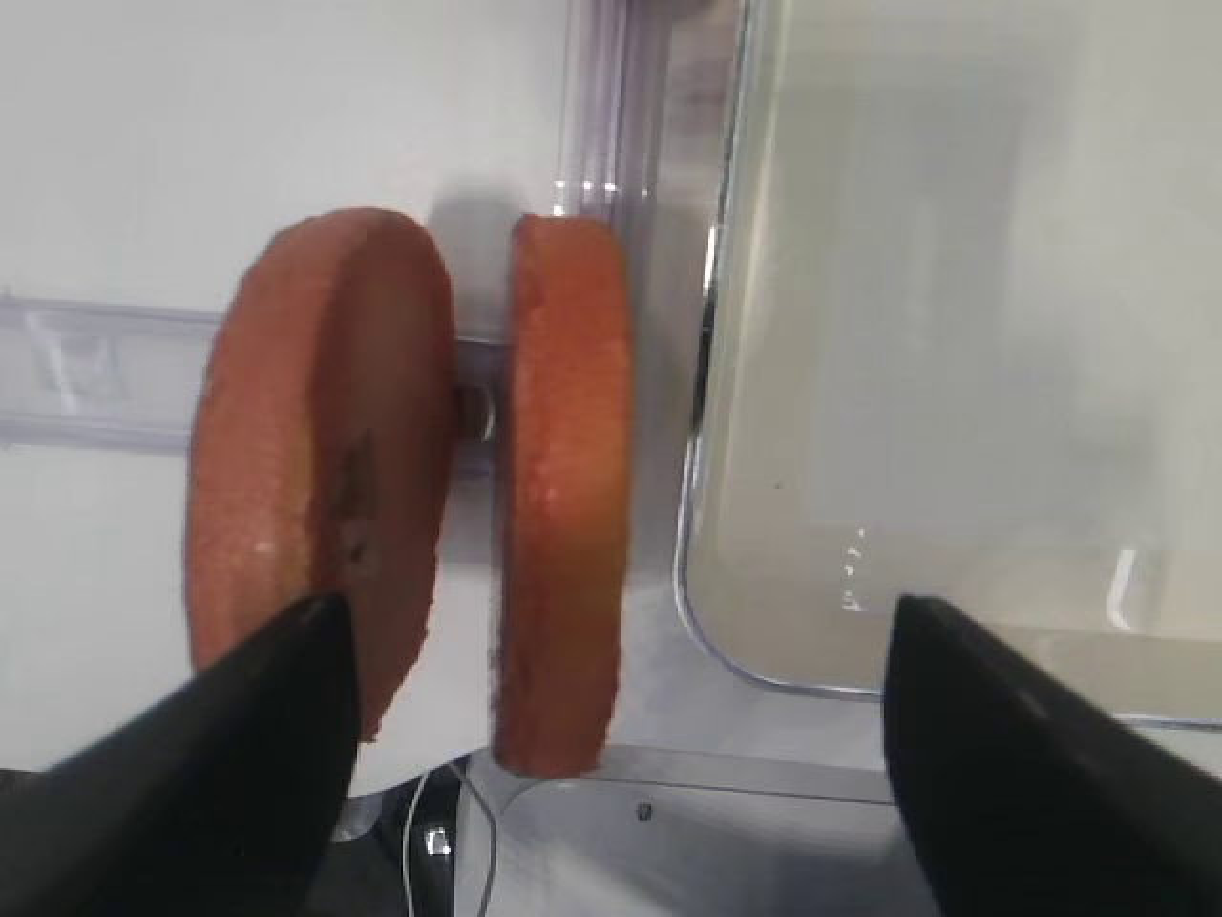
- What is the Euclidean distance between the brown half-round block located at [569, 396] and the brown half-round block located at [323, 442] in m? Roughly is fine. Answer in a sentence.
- In the real scene, the brown half-round block located at [569, 396] and the brown half-round block located at [323, 442] are separated by 0.03 m, point to point.
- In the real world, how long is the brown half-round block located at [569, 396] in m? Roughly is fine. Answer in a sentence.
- The actual length of the brown half-round block located at [569, 396] is close to 0.09 m.
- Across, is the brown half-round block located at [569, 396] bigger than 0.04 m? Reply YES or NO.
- NO
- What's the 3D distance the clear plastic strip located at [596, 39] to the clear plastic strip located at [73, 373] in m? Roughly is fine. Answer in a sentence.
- distance from the clear plastic strip located at [596, 39] to the clear plastic strip located at [73, 373] is roughly 0.14 m
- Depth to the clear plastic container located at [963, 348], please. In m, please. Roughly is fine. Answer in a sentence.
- The estimated depth of the clear plastic container located at [963, 348] from the camera is 0.21 m.
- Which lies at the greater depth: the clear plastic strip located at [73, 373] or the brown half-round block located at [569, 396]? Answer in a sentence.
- Between the clear plastic strip located at [73, 373] and the brown half-round block located at [569, 396], the one lying at greater depth is the clear plastic strip.
